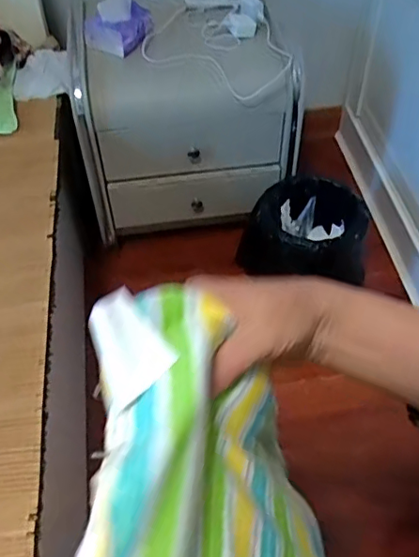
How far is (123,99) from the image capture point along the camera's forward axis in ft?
3.88

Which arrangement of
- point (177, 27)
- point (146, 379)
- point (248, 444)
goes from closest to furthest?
point (146, 379) → point (248, 444) → point (177, 27)

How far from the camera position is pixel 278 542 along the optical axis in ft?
1.13

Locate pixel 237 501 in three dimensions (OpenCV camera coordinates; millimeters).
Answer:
(16, 128, 319)

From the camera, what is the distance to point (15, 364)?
76.3 centimetres

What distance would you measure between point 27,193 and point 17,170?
88 mm

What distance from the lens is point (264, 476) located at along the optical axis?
0.35 meters

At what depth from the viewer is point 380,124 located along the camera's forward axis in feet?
4.94

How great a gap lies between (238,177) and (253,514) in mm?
1068

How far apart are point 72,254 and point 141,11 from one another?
56.6 cm

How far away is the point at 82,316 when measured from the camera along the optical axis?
4.589 feet

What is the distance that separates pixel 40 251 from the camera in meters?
0.90

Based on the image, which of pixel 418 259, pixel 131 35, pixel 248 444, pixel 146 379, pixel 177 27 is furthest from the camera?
pixel 418 259

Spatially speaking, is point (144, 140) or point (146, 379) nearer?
point (146, 379)

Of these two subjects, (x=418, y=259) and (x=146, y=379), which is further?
(x=418, y=259)

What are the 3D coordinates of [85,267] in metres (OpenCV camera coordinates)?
(-0.308, -0.026, 1.392)

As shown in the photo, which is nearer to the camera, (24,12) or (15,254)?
(15,254)

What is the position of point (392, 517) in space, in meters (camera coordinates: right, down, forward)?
(0.319, 0.417, 0.975)

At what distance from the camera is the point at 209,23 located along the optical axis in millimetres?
1293

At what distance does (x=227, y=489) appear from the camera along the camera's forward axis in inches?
12.42

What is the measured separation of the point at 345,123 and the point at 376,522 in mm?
1148

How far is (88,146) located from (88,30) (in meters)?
0.24

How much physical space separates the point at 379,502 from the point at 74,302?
820 millimetres
